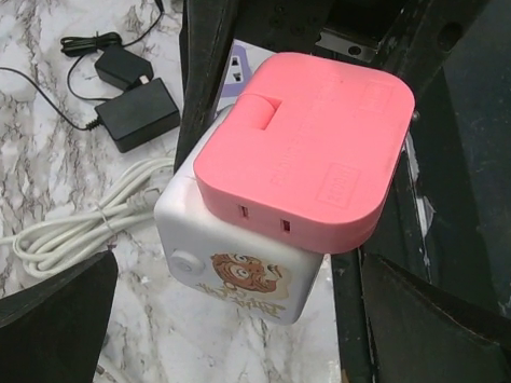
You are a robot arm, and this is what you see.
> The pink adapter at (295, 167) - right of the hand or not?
yes
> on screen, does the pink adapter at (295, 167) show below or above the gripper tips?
above
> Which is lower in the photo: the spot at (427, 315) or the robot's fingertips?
the spot at (427, 315)
